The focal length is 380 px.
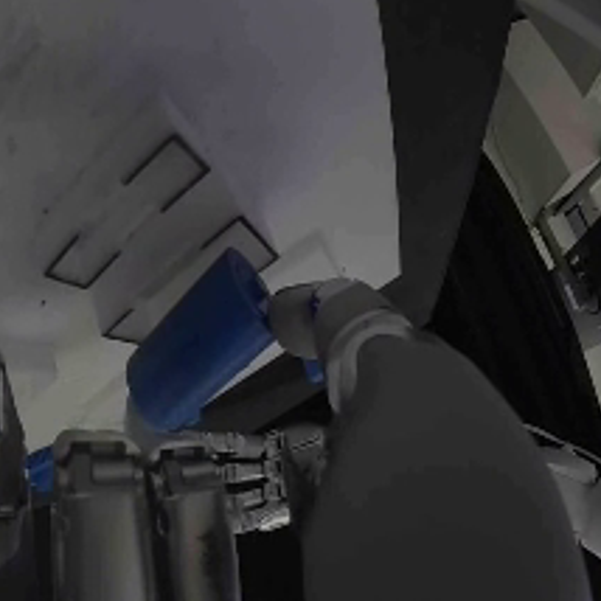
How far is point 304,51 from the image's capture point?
4.49 inches

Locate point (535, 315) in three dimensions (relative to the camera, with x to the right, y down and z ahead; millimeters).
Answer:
(828, 11, 1224)

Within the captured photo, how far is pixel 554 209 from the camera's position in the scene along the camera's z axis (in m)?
1.240

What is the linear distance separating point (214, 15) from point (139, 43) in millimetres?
20

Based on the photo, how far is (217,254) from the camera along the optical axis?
138mm

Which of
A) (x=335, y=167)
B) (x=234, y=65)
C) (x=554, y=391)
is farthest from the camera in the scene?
(x=554, y=391)

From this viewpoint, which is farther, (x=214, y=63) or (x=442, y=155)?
(x=442, y=155)

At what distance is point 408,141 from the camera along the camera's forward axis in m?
0.185

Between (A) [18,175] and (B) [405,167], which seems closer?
(A) [18,175]

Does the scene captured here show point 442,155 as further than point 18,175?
Yes

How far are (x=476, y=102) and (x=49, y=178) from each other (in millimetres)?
194

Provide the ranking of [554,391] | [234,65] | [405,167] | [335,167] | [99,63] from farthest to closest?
1. [554,391]
2. [405,167]
3. [335,167]
4. [234,65]
5. [99,63]

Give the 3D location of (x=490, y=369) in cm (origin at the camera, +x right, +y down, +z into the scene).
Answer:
(65.9, 16.6, 123.1)

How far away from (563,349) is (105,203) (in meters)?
1.468

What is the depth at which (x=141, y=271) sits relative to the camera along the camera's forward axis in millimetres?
126

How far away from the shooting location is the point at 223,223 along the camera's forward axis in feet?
0.419

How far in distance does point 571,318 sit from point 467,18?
139.4 centimetres

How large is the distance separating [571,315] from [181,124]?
148.5 centimetres

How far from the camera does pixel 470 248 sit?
1.317 m

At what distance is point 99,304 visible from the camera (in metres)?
0.128

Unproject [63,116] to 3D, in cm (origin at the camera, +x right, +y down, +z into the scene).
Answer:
(-6.0, -4.2, 8.4)

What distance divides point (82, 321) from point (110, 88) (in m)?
0.097

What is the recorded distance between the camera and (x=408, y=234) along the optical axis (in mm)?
285
